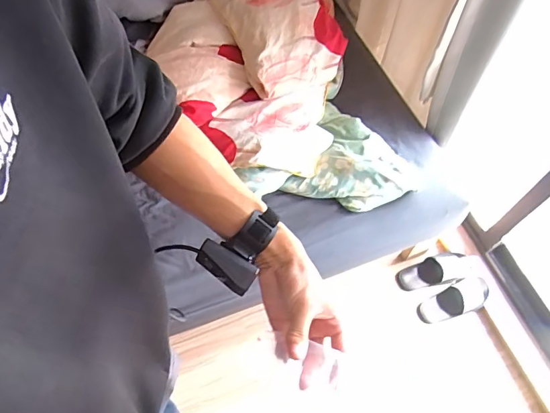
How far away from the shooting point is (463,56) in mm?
1180

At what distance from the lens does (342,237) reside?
1.254m

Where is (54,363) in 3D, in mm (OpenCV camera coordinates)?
(-150, 106, 300)

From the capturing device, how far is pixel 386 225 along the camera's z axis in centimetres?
125.3

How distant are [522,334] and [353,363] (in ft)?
1.877

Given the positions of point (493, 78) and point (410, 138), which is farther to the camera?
point (410, 138)

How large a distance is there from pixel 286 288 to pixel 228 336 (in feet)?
3.604

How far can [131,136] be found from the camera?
42.3cm

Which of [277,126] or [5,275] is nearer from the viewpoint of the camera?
[5,275]

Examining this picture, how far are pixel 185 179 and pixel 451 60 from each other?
3.272 feet

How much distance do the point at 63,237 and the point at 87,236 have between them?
1.29 inches

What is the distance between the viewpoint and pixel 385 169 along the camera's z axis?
1.237 metres

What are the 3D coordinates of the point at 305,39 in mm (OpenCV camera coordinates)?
(85, -465, 1230)

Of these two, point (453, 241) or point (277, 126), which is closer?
point (277, 126)

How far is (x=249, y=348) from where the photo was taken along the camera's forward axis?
1.487 metres

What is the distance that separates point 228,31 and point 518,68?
80.1cm

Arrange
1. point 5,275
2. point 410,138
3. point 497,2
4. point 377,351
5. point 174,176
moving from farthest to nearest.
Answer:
1. point 377,351
2. point 410,138
3. point 497,2
4. point 174,176
5. point 5,275

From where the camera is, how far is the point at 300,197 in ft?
4.161

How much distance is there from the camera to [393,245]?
1.283 m

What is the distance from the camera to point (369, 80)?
154.1cm

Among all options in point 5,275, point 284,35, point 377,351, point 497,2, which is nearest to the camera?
point 5,275

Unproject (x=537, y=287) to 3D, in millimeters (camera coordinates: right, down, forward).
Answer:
(887, 273, 1490)

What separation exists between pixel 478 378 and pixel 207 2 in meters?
1.467
